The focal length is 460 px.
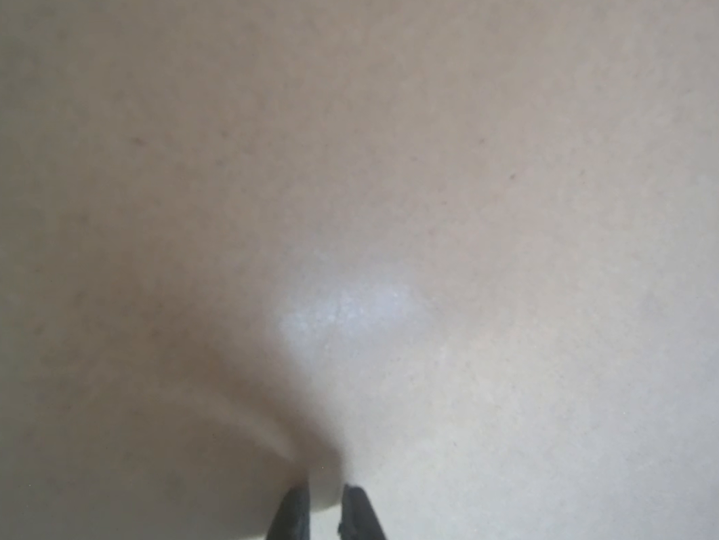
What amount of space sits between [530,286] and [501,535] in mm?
79

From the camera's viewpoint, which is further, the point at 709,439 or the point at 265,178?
the point at 709,439

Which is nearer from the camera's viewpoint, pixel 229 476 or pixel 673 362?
pixel 229 476

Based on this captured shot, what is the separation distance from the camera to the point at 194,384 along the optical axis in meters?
0.078

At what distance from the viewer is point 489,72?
0.246 ft

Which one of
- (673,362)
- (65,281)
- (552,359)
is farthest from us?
(673,362)

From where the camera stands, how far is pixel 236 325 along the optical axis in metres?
0.076

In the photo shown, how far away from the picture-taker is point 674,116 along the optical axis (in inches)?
3.81

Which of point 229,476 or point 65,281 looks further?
point 229,476

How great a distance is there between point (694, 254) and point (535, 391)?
2.03 inches

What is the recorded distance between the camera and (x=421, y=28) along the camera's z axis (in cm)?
6.7

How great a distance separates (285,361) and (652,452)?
134 millimetres

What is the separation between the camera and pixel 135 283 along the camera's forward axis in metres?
0.066

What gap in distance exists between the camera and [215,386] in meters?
0.080

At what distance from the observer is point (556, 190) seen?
9.2cm

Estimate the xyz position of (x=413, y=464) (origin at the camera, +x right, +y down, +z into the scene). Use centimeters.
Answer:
(1.2, 4.2, 11.1)

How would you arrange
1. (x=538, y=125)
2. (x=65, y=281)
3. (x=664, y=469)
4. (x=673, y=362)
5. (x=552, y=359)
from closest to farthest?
(x=65, y=281)
(x=538, y=125)
(x=552, y=359)
(x=673, y=362)
(x=664, y=469)

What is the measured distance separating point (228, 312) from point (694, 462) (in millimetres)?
177

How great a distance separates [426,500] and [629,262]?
0.073m

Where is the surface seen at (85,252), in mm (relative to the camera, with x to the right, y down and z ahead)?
(-39, -2, 61)

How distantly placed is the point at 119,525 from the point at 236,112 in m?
0.074

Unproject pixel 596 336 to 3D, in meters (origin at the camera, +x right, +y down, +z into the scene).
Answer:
(0.058, 0.015, 0.118)

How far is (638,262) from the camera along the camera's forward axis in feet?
0.366
